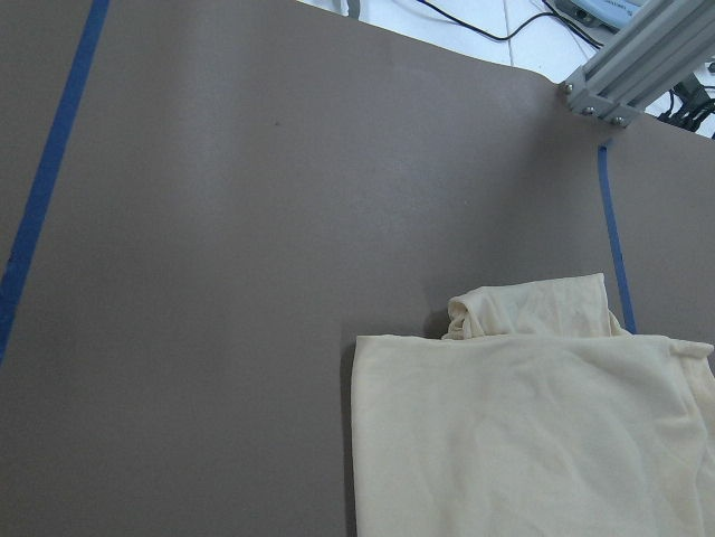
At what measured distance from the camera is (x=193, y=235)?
0.296m

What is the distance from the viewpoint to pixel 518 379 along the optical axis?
1.086 ft

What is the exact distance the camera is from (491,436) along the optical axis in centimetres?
31.6

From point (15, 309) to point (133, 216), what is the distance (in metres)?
0.074

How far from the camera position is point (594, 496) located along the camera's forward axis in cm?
32.1

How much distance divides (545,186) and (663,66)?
0.420 ft

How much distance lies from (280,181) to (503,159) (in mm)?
183

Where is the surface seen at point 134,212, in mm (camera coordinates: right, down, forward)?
(-124, -33, 289)

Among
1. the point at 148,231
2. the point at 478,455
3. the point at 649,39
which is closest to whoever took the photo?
the point at 148,231

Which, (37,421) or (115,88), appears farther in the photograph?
(115,88)

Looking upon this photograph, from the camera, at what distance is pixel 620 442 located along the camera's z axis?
1.121 ft

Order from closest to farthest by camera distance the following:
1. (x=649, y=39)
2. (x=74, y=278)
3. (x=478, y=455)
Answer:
(x=74, y=278)
(x=478, y=455)
(x=649, y=39)

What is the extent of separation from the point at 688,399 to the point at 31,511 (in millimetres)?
415

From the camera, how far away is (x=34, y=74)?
11.72 inches

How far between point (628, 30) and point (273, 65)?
273 millimetres

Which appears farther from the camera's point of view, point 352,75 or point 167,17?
point 352,75

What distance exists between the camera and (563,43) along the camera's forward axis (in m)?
0.680

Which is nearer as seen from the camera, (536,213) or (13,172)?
(13,172)

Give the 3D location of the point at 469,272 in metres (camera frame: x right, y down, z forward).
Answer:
(0.077, 0.001, 0.358)

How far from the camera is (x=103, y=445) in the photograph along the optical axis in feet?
0.796

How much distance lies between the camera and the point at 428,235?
1.167 ft

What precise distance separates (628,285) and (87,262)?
377mm

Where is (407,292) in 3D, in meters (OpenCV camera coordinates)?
(0.032, 0.013, 0.334)
